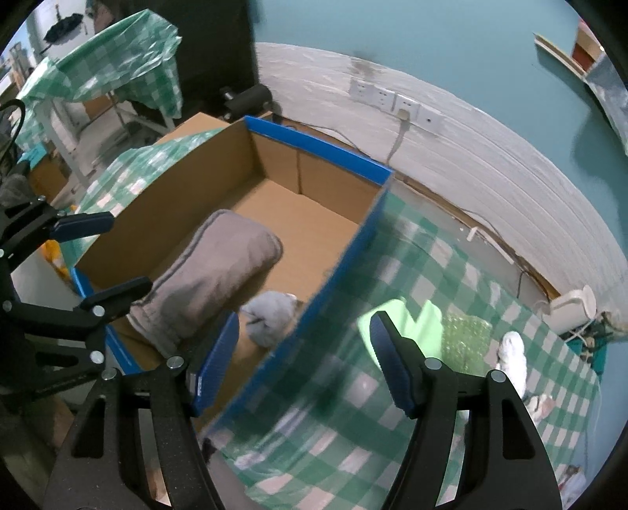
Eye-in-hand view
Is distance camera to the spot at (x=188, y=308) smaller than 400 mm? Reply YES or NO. YES
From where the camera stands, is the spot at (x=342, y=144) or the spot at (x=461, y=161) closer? spot at (x=461, y=161)
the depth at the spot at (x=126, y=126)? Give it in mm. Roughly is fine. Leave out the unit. 1135
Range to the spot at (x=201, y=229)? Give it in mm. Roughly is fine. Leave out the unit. 297
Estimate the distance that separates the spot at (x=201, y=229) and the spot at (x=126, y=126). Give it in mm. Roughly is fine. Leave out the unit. 1587
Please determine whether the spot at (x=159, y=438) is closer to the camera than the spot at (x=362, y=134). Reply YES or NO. YES
